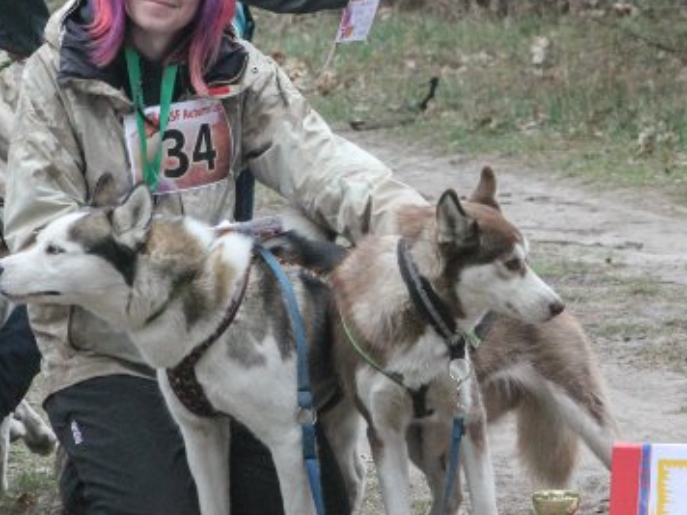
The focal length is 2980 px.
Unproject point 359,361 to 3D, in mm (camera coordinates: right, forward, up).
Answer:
(38, 6974, -243)

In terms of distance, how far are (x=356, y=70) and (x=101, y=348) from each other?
1639cm

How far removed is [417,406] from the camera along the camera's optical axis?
6.94 meters

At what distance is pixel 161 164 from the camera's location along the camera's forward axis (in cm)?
747

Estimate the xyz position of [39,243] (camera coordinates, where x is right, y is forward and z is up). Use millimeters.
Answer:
(-683, 6721, 30)

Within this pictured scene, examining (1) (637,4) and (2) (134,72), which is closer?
(2) (134,72)

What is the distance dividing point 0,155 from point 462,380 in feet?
9.80

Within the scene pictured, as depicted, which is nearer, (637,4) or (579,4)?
(637,4)

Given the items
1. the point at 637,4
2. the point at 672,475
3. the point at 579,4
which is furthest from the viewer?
the point at 579,4

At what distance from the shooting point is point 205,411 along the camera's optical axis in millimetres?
7010

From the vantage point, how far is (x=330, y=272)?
743cm

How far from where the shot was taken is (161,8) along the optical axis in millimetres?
7279

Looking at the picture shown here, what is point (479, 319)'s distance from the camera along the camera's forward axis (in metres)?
7.02

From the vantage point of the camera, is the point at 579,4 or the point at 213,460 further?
the point at 579,4

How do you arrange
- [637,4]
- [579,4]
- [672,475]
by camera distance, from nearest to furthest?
[672,475] → [637,4] → [579,4]

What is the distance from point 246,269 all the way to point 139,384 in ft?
3.13

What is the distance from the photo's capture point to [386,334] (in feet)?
22.6

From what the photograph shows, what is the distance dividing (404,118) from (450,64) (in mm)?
2911

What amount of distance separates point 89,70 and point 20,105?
0.86ft

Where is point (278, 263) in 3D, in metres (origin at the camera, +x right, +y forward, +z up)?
(-0.16, 7.26, -0.01)

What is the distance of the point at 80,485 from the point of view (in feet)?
25.8

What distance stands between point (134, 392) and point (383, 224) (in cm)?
84

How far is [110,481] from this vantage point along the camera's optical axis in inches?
300
